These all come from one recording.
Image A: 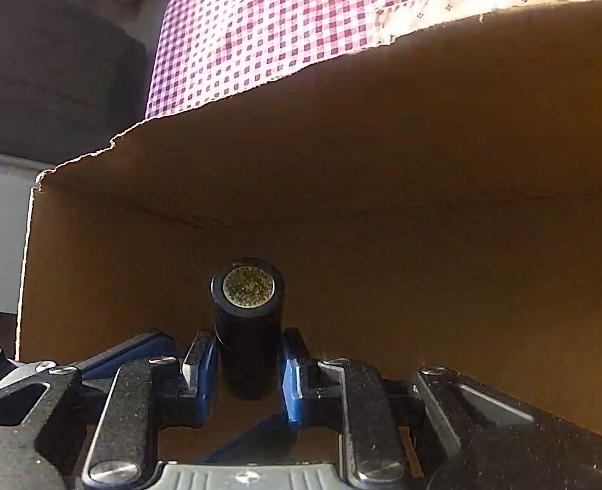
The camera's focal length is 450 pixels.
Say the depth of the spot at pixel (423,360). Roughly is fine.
177 mm
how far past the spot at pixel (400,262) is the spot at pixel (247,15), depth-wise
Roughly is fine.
86 mm
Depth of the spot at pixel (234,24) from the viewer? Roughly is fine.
283 mm
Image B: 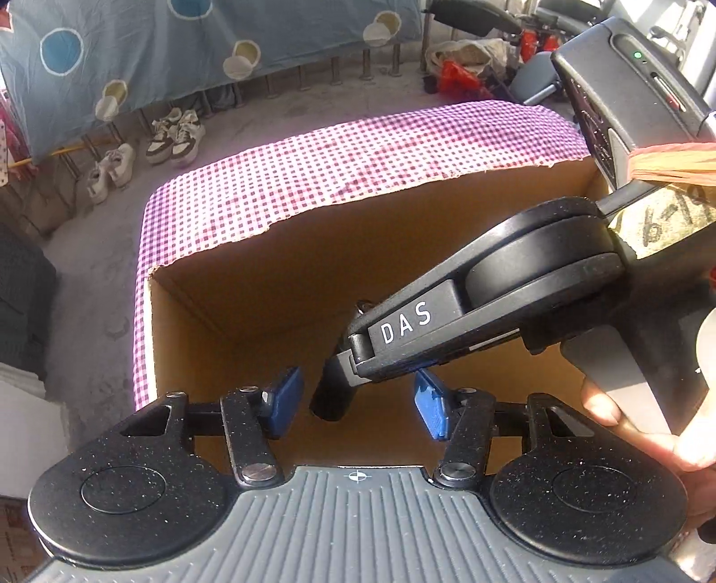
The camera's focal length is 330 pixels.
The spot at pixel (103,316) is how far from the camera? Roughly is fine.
725 mm
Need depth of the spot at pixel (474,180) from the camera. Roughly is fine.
164 mm
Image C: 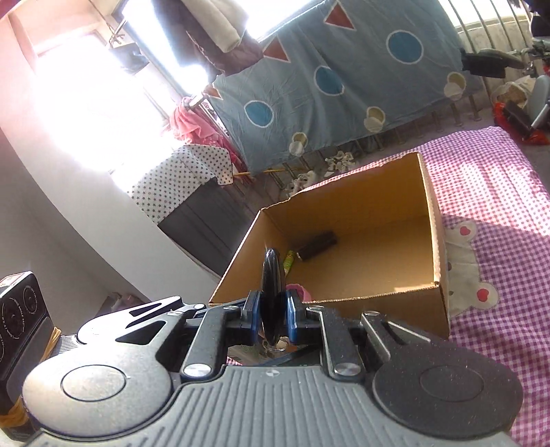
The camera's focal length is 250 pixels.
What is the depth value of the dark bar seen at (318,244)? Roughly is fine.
428 mm
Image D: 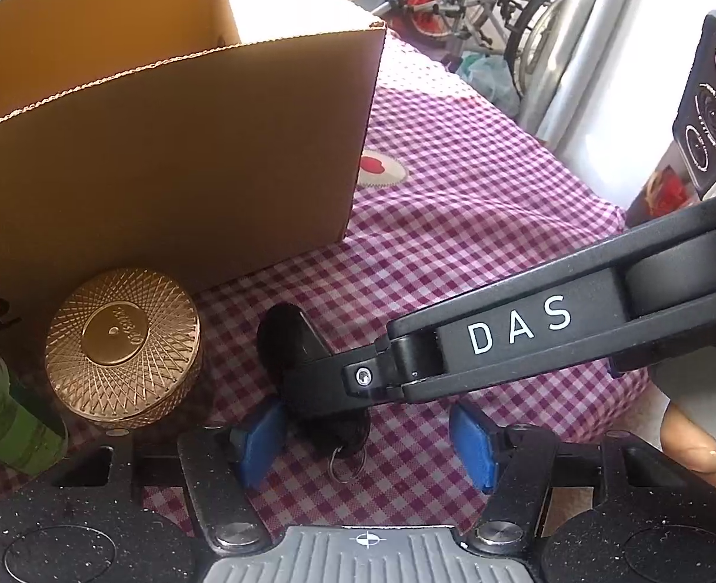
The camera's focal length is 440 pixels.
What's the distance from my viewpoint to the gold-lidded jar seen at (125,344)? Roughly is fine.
116 mm
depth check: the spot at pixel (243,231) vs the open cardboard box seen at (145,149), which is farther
the spot at pixel (243,231)
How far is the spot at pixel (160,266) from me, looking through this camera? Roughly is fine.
149 mm
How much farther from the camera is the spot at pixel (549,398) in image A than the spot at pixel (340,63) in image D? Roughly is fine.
21 mm
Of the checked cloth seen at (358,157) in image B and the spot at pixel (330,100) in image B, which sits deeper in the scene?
the spot at pixel (330,100) in image B
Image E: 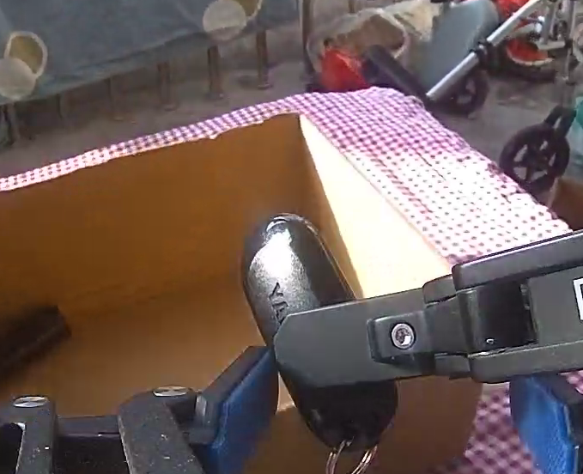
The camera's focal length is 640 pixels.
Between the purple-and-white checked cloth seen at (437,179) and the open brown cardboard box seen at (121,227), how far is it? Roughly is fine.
258 mm
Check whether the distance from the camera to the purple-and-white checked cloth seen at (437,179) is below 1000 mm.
yes
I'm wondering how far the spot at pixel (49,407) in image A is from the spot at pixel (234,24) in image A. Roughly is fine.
279 mm
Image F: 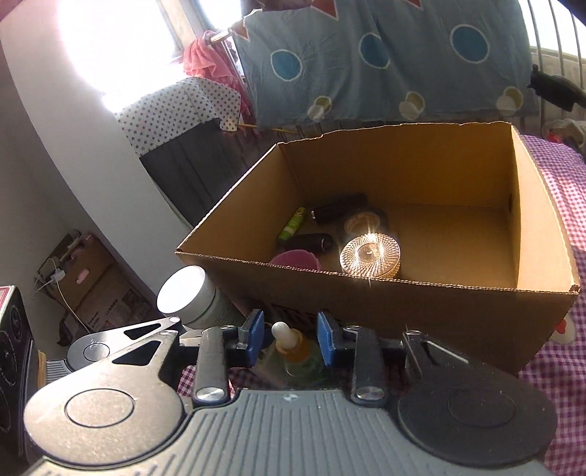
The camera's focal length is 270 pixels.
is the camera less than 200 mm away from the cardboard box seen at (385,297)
yes
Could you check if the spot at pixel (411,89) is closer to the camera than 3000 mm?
yes
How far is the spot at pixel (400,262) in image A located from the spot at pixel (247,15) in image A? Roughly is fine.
197 mm
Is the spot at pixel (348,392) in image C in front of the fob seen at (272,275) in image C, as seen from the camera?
yes
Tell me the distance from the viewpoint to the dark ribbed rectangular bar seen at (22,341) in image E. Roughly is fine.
370 mm
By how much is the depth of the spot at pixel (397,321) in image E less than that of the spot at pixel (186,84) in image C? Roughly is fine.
1686 mm
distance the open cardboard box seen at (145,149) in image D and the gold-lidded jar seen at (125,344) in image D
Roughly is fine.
56 mm
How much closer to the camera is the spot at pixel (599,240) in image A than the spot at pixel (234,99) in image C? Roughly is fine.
1366 mm
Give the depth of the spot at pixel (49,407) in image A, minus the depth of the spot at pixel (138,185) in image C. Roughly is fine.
-958 mm
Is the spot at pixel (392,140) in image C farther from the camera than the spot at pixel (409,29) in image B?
yes
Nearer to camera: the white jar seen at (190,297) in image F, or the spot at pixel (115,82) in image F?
the white jar seen at (190,297) in image F
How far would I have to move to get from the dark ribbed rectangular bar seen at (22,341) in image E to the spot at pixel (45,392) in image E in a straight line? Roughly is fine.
36 mm
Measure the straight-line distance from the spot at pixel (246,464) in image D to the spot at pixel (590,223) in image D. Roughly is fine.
240 mm
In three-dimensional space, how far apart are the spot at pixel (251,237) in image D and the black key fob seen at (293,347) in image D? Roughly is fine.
47 mm
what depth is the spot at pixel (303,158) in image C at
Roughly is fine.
1712 mm
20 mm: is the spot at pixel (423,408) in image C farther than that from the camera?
yes
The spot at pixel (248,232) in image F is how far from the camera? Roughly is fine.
303 mm
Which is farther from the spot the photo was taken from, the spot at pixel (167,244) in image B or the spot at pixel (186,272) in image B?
the spot at pixel (167,244) in image B
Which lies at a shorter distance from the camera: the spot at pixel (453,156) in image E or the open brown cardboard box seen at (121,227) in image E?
the open brown cardboard box seen at (121,227) in image E
